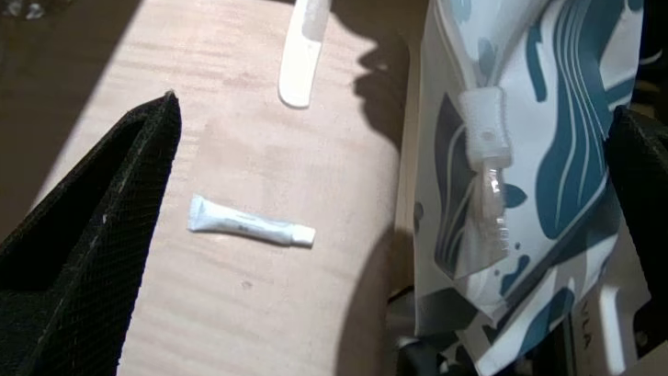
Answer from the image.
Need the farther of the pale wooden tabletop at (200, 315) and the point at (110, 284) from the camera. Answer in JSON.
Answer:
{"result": "pale wooden tabletop at (200, 315)"}
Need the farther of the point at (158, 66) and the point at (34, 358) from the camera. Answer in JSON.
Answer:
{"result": "point at (158, 66)"}
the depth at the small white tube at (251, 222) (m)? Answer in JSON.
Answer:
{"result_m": 0.342}
